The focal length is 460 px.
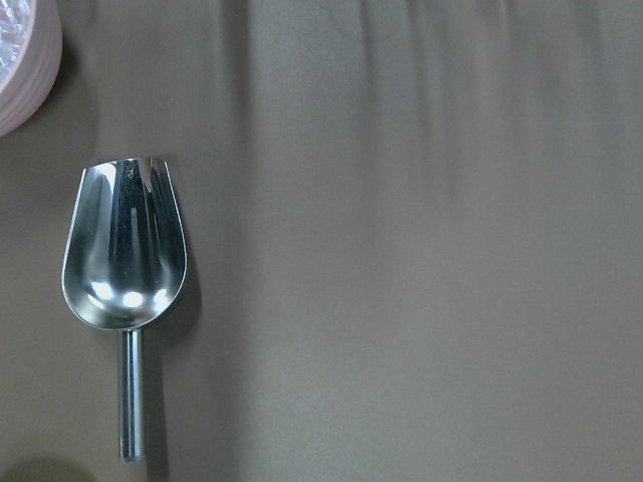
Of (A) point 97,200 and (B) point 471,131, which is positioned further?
(B) point 471,131

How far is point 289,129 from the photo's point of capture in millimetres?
403

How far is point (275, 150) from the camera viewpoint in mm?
402

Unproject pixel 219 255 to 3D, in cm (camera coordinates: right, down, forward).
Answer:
(-8.8, 1.4, 39.8)

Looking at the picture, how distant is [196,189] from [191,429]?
20.3 cm

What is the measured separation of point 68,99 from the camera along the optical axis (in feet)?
1.332

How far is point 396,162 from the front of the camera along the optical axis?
401 mm

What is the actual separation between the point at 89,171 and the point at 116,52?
0.113 meters

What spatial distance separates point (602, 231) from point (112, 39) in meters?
0.457

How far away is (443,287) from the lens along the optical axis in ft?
1.297

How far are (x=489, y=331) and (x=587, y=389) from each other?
3.71 inches

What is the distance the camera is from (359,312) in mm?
395

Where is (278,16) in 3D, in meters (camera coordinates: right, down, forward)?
(-0.039, -0.196, 0.409)

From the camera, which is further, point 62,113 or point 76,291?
point 62,113

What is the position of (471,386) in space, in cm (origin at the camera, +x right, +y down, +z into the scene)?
(12.5, 12.3, 39.1)

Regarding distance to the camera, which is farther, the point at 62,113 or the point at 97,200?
the point at 62,113

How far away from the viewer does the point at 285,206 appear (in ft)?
1.311

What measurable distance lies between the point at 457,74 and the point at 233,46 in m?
0.197

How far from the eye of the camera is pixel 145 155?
1.322 ft

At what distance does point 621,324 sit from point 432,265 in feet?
0.548

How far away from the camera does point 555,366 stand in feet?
1.283
